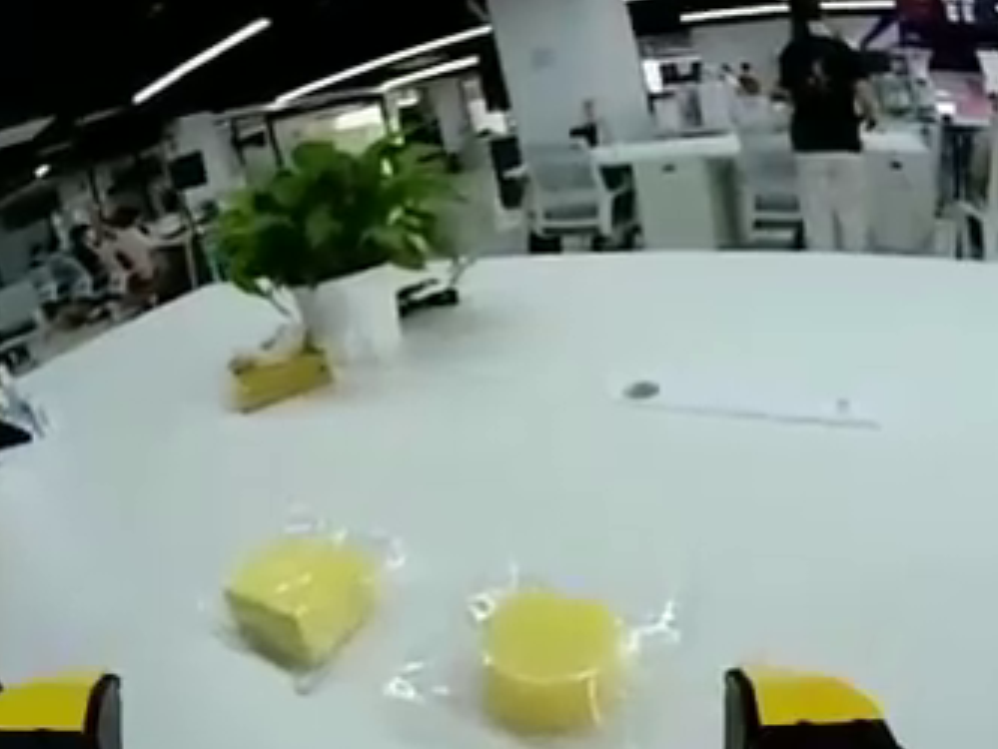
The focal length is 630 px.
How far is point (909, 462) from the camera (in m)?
0.40
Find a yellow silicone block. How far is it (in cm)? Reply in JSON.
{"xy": [552, 651], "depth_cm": 30.9}
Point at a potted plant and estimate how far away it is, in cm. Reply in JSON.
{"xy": [319, 235], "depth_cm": 76.4}
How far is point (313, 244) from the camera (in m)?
0.78
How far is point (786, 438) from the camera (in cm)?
48.4
